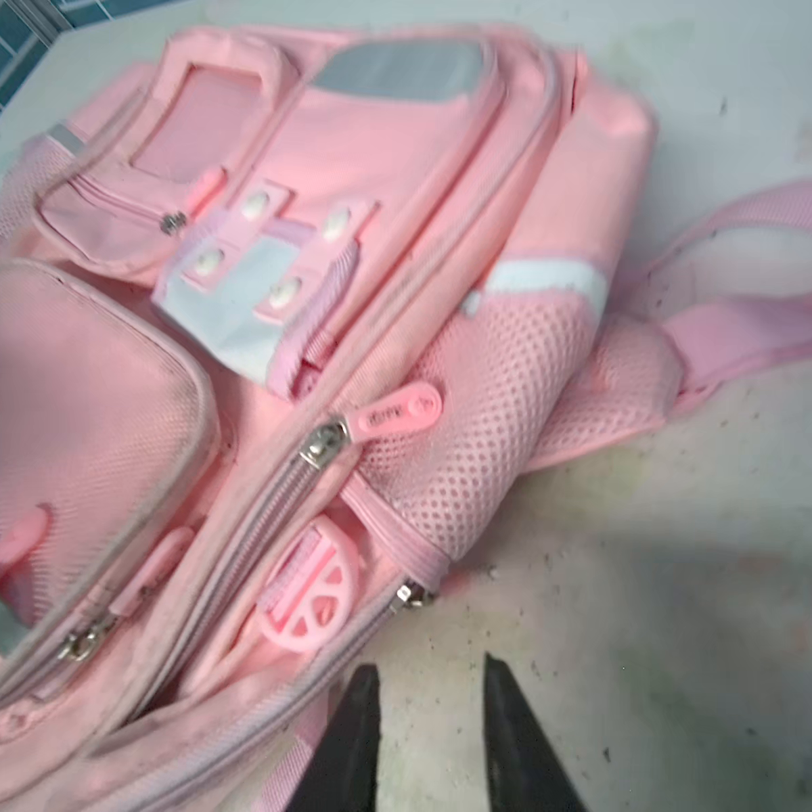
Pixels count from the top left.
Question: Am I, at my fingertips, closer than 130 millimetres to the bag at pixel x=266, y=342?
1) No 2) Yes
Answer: 2

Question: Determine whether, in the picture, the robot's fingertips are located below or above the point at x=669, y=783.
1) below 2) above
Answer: 2

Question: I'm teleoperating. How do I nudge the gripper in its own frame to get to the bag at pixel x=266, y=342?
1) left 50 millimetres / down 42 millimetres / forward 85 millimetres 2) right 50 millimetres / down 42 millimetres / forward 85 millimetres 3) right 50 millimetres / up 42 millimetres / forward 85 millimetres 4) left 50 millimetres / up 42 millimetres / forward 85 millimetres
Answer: 4

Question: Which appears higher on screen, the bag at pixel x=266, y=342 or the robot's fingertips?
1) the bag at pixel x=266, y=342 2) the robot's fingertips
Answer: 1

